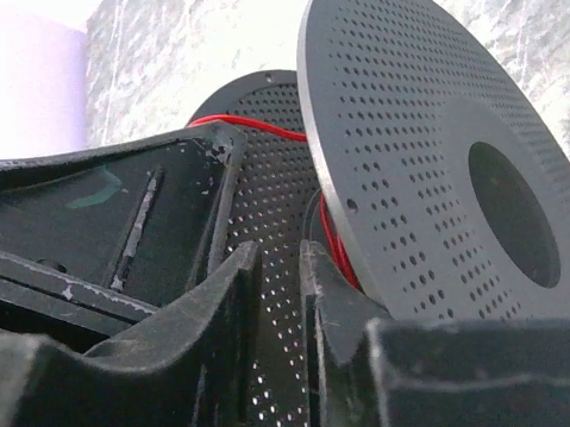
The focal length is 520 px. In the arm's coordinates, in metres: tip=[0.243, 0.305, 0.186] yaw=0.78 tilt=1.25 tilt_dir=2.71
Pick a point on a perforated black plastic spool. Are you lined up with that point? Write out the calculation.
Perforated black plastic spool: pixel (419, 114)
Spot straight below the gripper: (542, 279)
Offset right in the picture: about 0.028 m (as if seen from straight overhead; perspective puts the point's pixel left of the landing spot)
Offset up in the picture: about 0.044 m
Picture right, in the arm's axes = (cos(yaw), sin(yaw)) = (cos(0.78), sin(0.78)) = (0.711, 0.703)
Picture up, in the arm's axes = (-sin(yaw), cos(yaw)) = (-0.703, 0.711)
Move = offset right * picture right + offset up * picture up = 0.028 * (0.711, 0.703) + 0.044 * (-0.703, 0.711) = (-0.011, 0.051) m
Target = tip + move = (0.243, 0.305) + (-0.011, 0.051) = (0.232, 0.356) m
Length of the move = sqrt((-0.011)^2 + 0.051^2) = 0.052 m
Lined up (within 0.02 m)? 0.052 >= 0.02, so no
